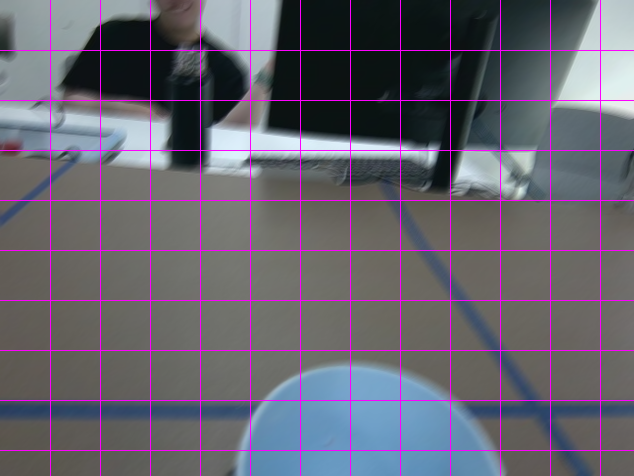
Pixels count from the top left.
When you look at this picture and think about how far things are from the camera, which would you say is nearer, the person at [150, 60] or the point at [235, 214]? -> the point at [235, 214]
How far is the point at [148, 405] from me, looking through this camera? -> 248 millimetres
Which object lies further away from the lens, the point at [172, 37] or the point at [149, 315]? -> the point at [172, 37]
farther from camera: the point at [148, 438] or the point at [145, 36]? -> the point at [145, 36]
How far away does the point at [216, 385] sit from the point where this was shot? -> 267 millimetres
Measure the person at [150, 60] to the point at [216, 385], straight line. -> 1297 millimetres
